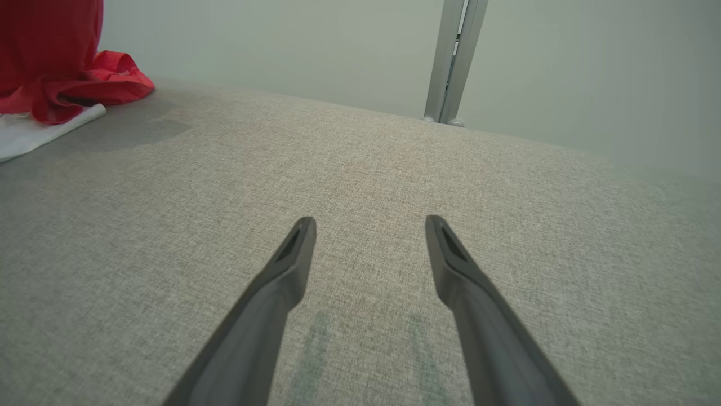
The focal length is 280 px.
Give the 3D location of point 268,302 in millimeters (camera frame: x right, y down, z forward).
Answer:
(-24, 26, 71)

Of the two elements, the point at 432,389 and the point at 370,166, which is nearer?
the point at 432,389

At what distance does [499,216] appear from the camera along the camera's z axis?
181 mm

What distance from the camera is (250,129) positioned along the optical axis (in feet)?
0.83

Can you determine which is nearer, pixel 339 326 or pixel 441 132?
pixel 339 326

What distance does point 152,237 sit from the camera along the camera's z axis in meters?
0.16

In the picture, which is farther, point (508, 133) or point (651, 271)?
point (508, 133)

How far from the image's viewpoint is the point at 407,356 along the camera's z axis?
11.6 cm

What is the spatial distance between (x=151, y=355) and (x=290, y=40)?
0.56 m

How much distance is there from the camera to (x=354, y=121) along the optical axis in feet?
0.90

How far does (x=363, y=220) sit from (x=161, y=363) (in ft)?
0.39

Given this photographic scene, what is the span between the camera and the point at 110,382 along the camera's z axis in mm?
106

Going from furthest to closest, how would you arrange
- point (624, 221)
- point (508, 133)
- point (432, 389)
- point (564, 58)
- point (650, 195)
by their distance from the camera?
point (508, 133)
point (564, 58)
point (650, 195)
point (624, 221)
point (432, 389)

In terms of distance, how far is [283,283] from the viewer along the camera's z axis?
0.08 meters

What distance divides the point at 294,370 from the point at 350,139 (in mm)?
182

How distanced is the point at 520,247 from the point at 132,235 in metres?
0.23

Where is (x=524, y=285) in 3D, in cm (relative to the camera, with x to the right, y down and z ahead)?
(8.6, 4.4, 14.4)

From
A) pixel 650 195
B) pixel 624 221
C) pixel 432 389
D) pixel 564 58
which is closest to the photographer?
pixel 432 389

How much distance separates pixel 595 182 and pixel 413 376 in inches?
8.62

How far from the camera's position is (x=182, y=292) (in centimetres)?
13.3

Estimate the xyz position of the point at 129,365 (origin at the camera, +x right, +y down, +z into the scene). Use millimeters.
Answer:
(-96, 68, 110)

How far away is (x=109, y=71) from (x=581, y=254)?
1.788 ft

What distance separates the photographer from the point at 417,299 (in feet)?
0.44
